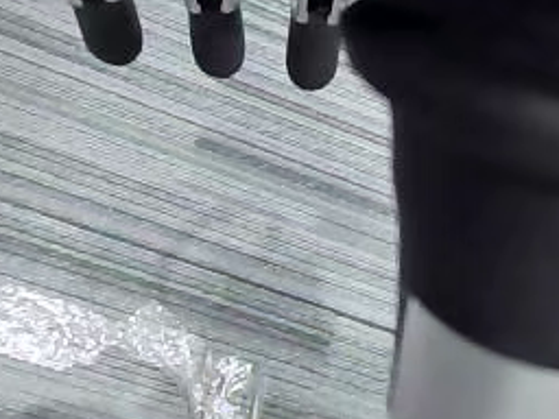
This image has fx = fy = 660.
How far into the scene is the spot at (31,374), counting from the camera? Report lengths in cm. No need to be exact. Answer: 54 cm.
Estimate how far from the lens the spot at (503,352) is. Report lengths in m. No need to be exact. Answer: 0.07 m.
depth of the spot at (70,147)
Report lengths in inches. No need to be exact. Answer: 22 in.
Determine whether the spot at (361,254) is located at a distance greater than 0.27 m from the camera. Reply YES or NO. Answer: YES.
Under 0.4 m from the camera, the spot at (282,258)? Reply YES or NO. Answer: NO.
